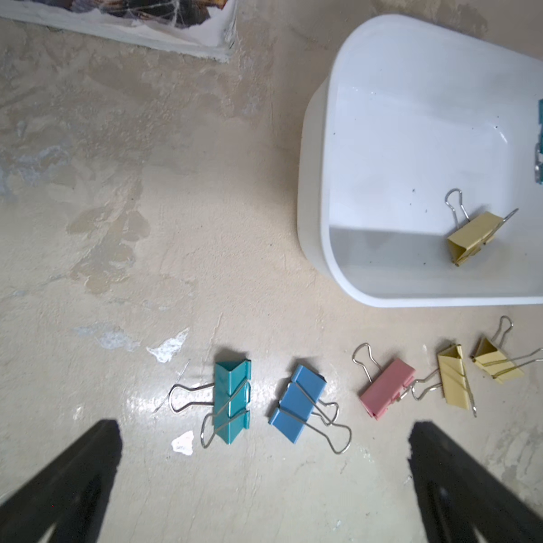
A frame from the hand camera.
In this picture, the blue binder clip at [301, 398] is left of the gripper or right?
right

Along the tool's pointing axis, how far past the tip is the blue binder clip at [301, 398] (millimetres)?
105mm

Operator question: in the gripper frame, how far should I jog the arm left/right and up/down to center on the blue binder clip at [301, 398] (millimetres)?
right: 26mm / down: 107mm

